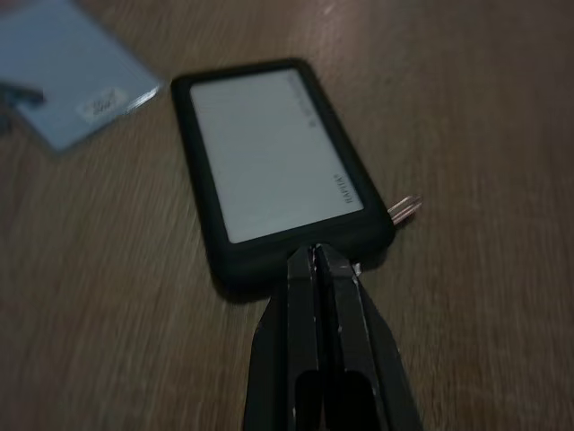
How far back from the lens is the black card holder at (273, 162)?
15.1 centimeters from the camera.

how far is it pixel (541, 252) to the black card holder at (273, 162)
It's about 11.7 centimeters.

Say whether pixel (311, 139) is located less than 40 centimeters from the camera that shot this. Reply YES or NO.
YES

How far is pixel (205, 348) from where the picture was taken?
The camera is 12.1 centimeters from pixel (205, 348).

